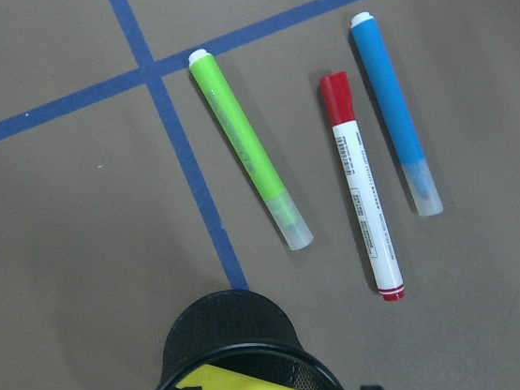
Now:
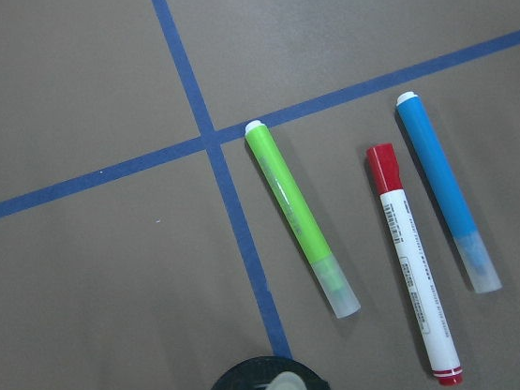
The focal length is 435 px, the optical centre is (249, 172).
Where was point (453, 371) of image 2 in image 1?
[396, 289]
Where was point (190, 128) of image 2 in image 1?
[126, 60]
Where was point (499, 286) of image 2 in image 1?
[441, 210]
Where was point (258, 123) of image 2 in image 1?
[202, 52]
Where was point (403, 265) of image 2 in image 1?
[354, 196]
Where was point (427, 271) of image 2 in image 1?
[376, 200]
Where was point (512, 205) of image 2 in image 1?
[457, 129]
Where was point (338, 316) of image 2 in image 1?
[292, 248]
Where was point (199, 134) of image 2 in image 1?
[136, 66]
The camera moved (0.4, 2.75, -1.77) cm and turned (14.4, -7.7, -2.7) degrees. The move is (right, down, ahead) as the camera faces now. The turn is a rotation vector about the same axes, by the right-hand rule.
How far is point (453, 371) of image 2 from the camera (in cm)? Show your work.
In image 1: (396, 289)
Lens distortion: small
With the camera's turn undone = (396, 289) rotated by (-14.4, 7.7, 2.7) degrees = (477, 440)
Parallax in y = 440 − 371 = 69 px
Pixels from centre = 440 − 172 = 268 px
Depth = (focal length × move down − pixels from centre × move ahead) / parallax = (435 × 2.75 − 268 × (-1.77)) / 69 = (1196.25 − (-474.36)) / 69 = 1670.61 / 69 = 24.2 cm
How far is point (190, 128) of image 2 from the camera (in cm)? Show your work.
In image 1: (126, 60)
Lens distortion: small
With the camera's turn undone = (126, 60) rotated by (-14.4, 7.7, 2.7) degrees = (193, 169)
Parallax in y = 169 − 128 = 41 px
Pixels from centre = 169 − 172 = -3 px
Depth = (focal length × move down − pixels from centre × move ahead) / parallax = (435 × 2.75 − (-3) × (-1.77)) / 41 = (1196.25 − 5.31) / 41 = 1190.94 / 41 = 29.0 cm
